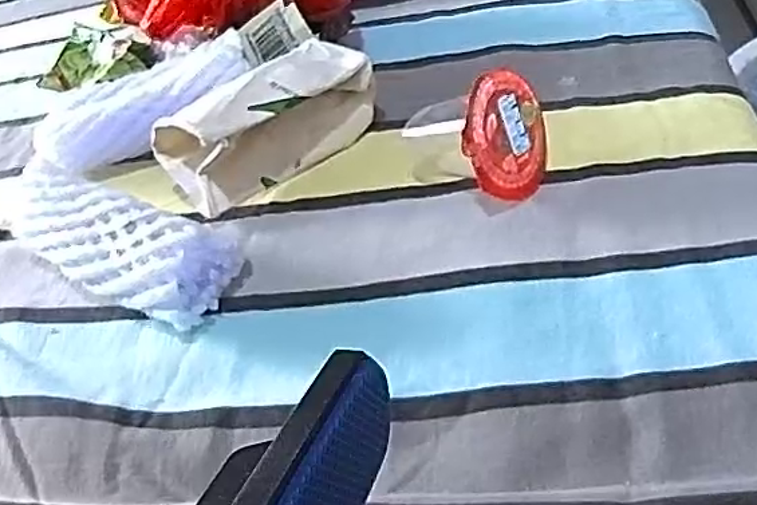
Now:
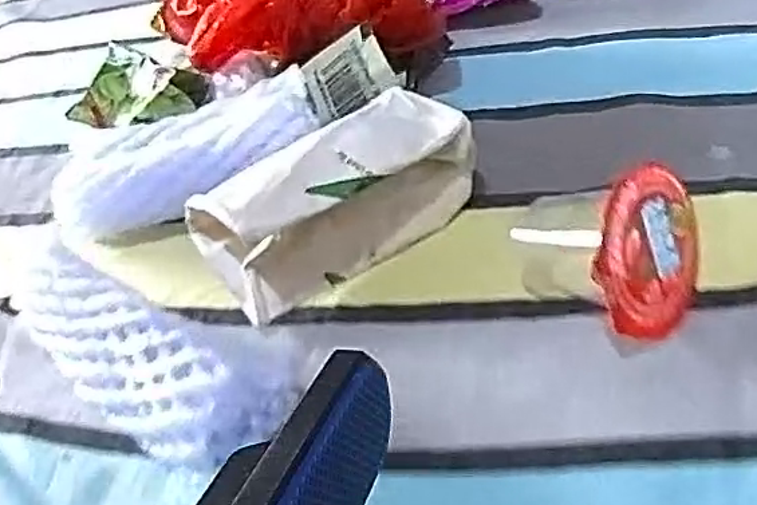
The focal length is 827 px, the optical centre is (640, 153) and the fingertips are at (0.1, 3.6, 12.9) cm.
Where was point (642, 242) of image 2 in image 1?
[499, 124]
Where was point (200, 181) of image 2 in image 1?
[161, 114]
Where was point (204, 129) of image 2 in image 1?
[161, 78]
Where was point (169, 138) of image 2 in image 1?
[132, 88]
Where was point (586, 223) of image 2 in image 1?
[457, 116]
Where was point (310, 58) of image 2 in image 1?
[243, 23]
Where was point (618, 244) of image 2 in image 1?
[480, 123]
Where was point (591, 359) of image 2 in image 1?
[466, 219]
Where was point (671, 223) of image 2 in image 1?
[522, 114]
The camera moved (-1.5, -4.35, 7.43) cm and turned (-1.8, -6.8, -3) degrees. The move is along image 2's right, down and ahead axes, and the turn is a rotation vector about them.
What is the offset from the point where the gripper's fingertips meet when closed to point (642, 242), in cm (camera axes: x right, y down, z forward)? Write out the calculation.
In image 1: (499, 124)
Lens distortion: small
Corrected for the turn = (499, 124) rotated by (1.8, 6.8, 3) degrees = (601, 94)
Shift in y = 94 - 242 = -148 px
Pixels from centre = 94 - 153 = -59 px
Depth = (focal length * move down - pixels from centre * move ahead) / shift = (827 * (-4.35) - (-59) * 7.43) / (-148) = (-3597.45 - (-438.37)) / (-148) = -3159.08 / (-148) = 21.3 cm
Right of the camera = (x - centre x) * depth / focal length = (642 - 640) * 21.3 / 827 = 0.1 cm
Down from the camera = (y - centre y) * depth / focal length = (242 - 153) * 21.3 / 827 = 2.3 cm
Offset = (right, down, depth) - fingertips = (0.1, 2.3, 21.3) - (0.1, 3.6, 12.9) = (0.0, -1.3, 8.4) cm
Would the fingertips close on that exact spot? no
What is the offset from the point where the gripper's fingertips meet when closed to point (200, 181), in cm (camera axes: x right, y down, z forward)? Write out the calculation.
In image 1: (161, 114)
Lens distortion: too large to triangulate
Estimated depth ≈ 25.6 cm
Right of the camera ≈ -15.2 cm
Down from the camera ≈ 1.0 cm
Offset = (right, down, depth) - fingertips = (-15.2, 1.0, 25.6) - (0.1, 3.6, 12.9) = (-15.3, -2.6, 12.7) cm
Would the fingertips close on that exact spot? no
